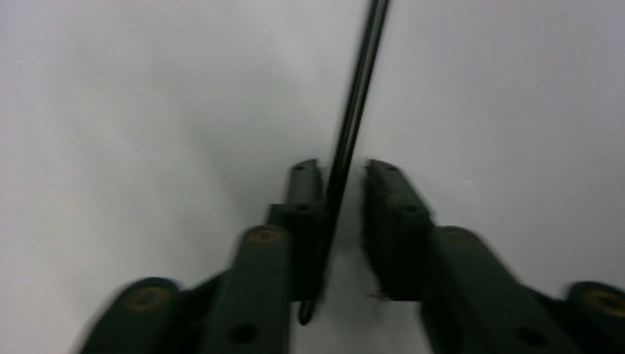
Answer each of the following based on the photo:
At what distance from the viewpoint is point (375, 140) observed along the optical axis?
101 mm

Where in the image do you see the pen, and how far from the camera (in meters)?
[361, 89], 0.098 meters

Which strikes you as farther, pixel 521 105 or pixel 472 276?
pixel 521 105

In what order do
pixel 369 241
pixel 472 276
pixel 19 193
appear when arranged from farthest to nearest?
pixel 19 193 → pixel 369 241 → pixel 472 276

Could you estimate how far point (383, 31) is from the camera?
0.096 meters

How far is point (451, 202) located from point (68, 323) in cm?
14.9

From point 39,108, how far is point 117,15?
0.043 m

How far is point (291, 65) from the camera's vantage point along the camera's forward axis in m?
0.100

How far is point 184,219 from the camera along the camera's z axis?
0.111 m

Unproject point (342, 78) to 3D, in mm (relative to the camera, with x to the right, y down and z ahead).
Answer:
(10, -30, 99)

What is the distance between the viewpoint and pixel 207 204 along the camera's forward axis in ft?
0.360

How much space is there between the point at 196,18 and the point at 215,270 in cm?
8.4

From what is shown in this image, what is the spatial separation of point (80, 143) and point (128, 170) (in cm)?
1.9

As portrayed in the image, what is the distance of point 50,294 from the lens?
0.121m

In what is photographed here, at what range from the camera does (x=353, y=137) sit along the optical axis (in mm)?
101

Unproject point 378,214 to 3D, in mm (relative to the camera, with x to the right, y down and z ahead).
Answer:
(17, 10, 81)

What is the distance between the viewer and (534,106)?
9.6cm

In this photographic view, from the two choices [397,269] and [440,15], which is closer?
[397,269]
